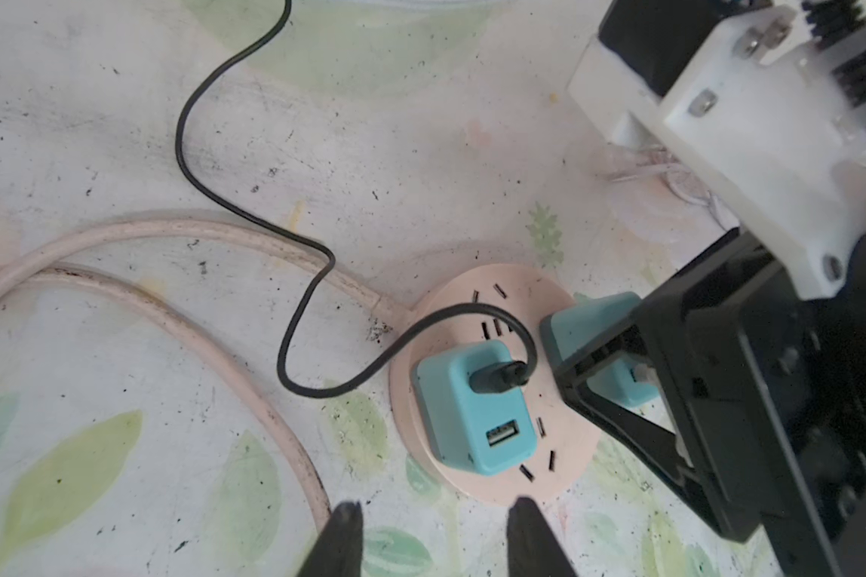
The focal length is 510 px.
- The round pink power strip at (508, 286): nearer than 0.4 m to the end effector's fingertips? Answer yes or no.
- yes
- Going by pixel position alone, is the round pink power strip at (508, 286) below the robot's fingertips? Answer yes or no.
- No.
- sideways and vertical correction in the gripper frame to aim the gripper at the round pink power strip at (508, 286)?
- You'd move 3.2 cm right and 3.7 cm down.
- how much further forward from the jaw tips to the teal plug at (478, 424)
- Around 6.7 cm to go.
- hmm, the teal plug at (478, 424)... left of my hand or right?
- right
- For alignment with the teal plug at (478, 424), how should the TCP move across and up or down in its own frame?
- The gripper should go 1.3 cm right and 4.1 cm down.
